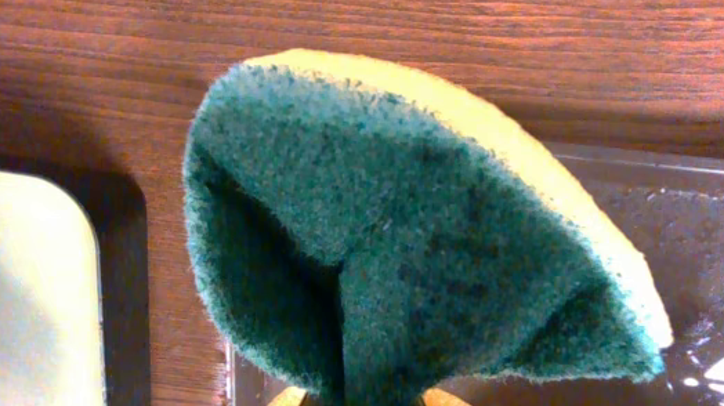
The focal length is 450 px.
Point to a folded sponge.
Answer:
(394,245)

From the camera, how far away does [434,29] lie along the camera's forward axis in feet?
0.565

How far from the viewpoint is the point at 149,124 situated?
0.654 ft

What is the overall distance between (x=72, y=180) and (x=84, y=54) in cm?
5.8

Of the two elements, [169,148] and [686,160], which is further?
[169,148]

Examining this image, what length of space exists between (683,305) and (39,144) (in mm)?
293

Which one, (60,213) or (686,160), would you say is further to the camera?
(60,213)

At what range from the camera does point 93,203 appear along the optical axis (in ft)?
0.567

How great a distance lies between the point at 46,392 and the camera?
244 mm

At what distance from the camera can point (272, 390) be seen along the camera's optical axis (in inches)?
8.69

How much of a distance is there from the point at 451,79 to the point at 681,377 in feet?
0.529

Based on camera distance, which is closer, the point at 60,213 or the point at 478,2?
the point at 478,2

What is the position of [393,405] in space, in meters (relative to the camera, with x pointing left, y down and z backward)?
(-0.005, 0.030, -0.066)

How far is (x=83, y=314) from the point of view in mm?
227

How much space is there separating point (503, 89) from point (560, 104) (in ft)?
0.073

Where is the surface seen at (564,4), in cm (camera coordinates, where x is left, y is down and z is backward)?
(-7.4, -7.2, -16.3)

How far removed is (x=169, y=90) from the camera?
0.637ft

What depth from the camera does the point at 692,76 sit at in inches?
6.37
